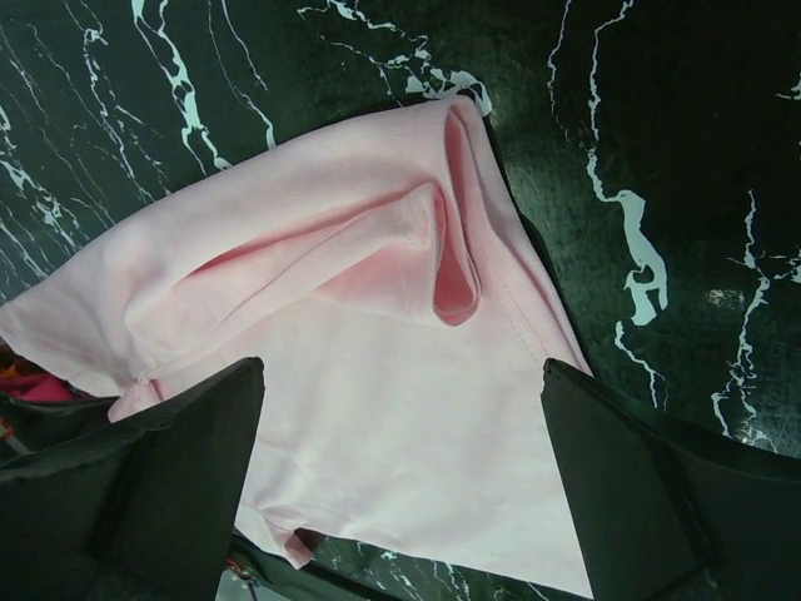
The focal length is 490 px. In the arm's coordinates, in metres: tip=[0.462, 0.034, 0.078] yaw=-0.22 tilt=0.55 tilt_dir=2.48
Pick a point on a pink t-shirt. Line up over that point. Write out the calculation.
Pink t-shirt: at (376, 376)
Spot straight below the gripper: (473, 277)
Error right in the picture: about -0.056 m
Error up in the picture: about -0.092 m
Picture right, in the arm's axes = (cos(yaw), sin(yaw)) = (cos(-0.22), sin(-0.22)) = (0.976, -0.218)
Picture up, in the arm's axes = (-sin(yaw), cos(yaw)) = (0.218, 0.976)
Move = error right * picture right + error up * picture up = -0.056 * (0.976, -0.218) + (-0.092) * (0.218, 0.976) = (-0.075, -0.078) m
Goal = tip + move = (0.462, 0.034) + (-0.075, -0.078) = (0.387, -0.044) m
Length of the move = sqrt((-0.075)^2 + (-0.078)^2) = 0.108 m
Lined up before the move (within 0.02 m)? 0.108 >= 0.02, so no
